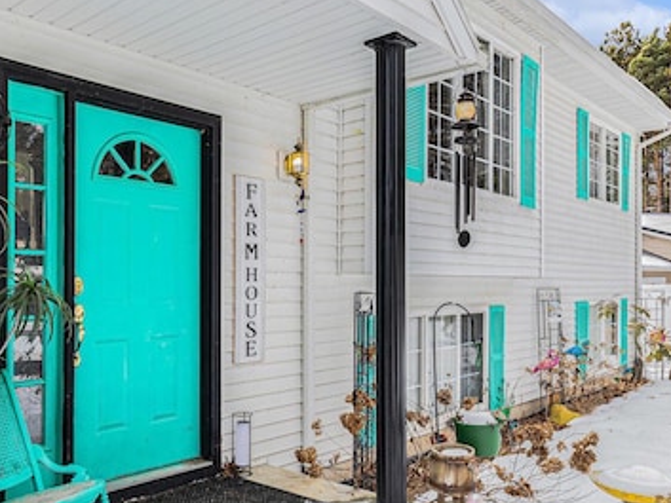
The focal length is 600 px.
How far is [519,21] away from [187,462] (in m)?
5.74

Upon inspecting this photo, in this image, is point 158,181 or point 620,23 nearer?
point 158,181

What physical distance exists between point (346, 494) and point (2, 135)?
274 cm

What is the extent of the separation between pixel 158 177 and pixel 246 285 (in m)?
0.97

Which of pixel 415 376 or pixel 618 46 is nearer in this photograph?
pixel 415 376

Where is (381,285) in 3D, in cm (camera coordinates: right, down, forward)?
(24, 20, 348)

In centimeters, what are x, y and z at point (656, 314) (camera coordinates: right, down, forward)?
(639, 132, 1312)

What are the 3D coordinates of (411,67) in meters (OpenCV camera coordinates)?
(0.46, -1.19, 4.10)

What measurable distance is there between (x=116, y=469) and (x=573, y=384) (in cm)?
713

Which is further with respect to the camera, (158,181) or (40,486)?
(158,181)

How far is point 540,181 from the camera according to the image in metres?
7.39

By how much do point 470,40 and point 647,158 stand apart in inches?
955

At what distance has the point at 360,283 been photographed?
205 inches

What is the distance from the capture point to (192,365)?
12.6 feet

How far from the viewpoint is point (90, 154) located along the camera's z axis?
3264 mm

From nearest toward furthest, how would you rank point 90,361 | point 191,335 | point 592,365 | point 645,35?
1. point 90,361
2. point 191,335
3. point 592,365
4. point 645,35

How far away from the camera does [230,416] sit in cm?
400

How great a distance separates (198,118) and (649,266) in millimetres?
13103

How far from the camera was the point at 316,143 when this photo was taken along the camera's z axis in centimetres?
488

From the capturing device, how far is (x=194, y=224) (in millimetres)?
3893

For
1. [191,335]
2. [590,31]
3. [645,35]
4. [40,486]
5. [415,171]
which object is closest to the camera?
[40,486]

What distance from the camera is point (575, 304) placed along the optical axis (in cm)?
933

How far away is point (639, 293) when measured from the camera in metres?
11.7
